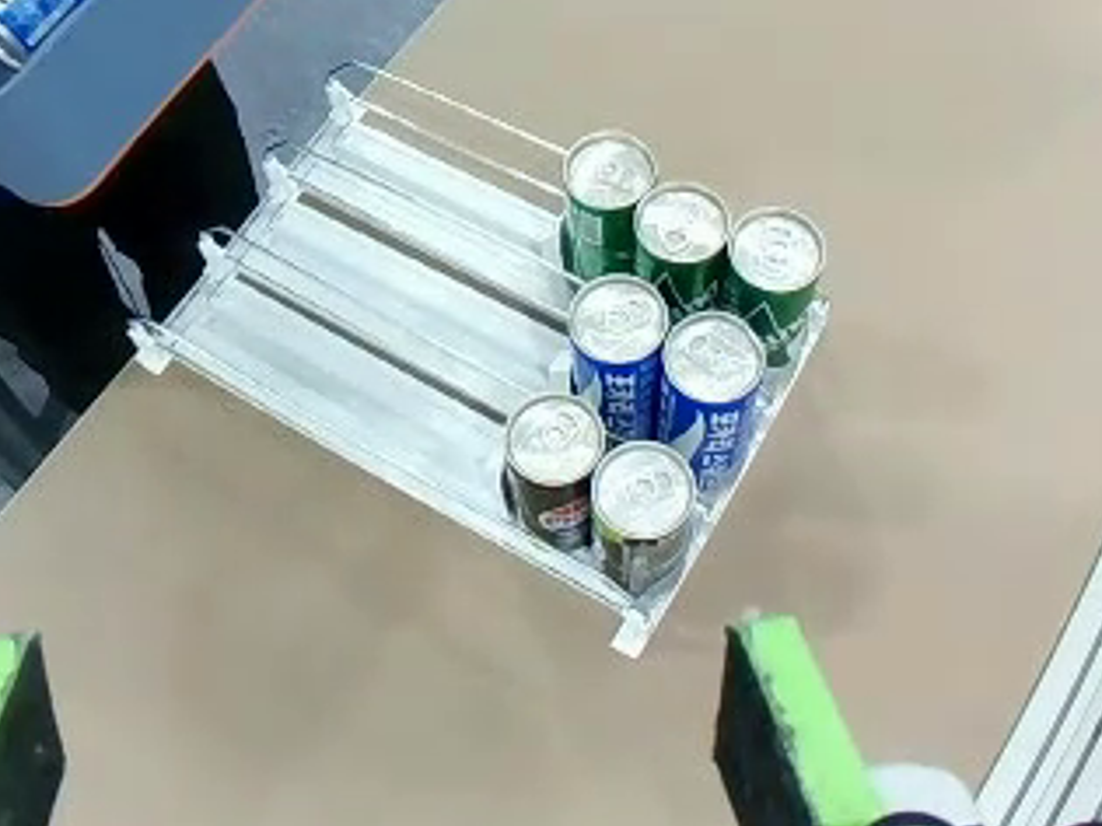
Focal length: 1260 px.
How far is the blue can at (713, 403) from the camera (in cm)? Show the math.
Physical size ≈ 4.8 cm
Edge pixels: (663, 401), (757, 406)
Size in the image = √((757 - 663)² + (406 - 401)²) = 94 px
Depth = focal length · physical size / size in the image = 1260 · 4.8 / 94 = 64.3 cm
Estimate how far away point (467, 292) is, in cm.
81.8
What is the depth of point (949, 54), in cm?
86.1
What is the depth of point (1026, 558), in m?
0.672
